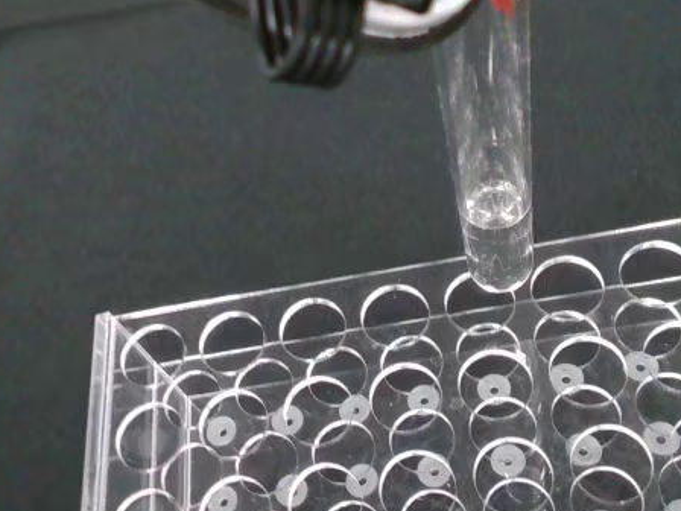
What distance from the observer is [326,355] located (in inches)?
12.97

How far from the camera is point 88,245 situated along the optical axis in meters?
0.382

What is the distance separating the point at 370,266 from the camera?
1.156ft

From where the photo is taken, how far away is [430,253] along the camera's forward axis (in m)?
0.350

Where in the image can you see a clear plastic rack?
[473, 443]

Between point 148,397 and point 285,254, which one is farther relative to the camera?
point 285,254

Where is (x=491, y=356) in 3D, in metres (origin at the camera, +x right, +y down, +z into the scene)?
(0.051, 0.034, 0.318)

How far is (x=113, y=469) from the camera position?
271mm

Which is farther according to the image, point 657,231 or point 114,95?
point 114,95

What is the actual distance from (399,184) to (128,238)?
0.371 feet

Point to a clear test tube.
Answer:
(488, 154)

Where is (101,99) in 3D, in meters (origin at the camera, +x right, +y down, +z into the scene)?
(-0.109, -0.071, 0.422)

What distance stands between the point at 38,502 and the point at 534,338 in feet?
0.598

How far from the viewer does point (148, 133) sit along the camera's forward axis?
1.334 feet

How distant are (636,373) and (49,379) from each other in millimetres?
212

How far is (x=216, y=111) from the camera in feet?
1.328

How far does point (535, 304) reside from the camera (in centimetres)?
32.5

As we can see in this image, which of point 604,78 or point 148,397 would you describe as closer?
point 148,397

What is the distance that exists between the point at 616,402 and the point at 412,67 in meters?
0.168
